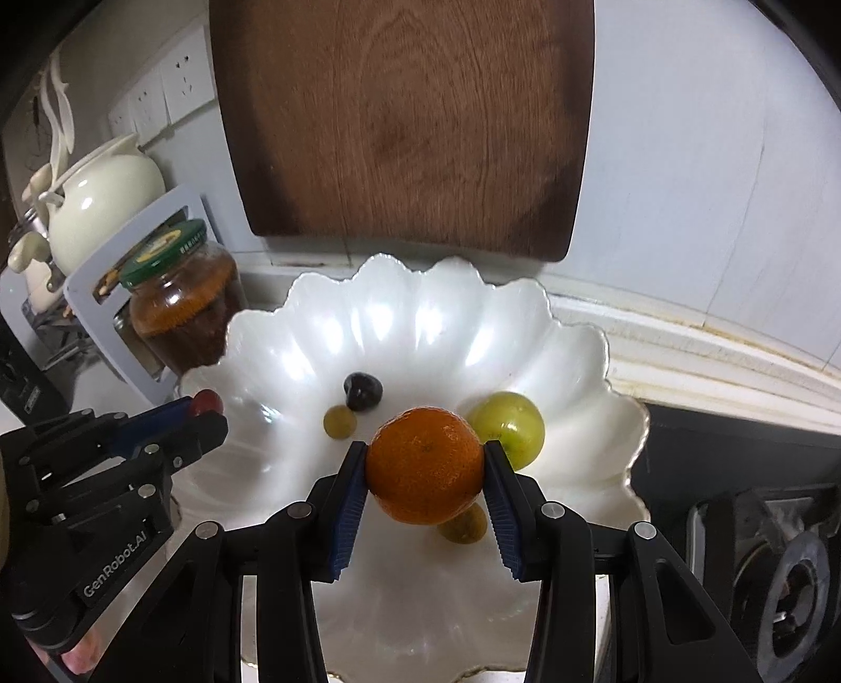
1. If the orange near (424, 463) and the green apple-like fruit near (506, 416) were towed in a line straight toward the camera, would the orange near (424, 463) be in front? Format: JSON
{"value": "yes"}
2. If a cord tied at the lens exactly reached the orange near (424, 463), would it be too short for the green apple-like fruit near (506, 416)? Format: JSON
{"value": "yes"}
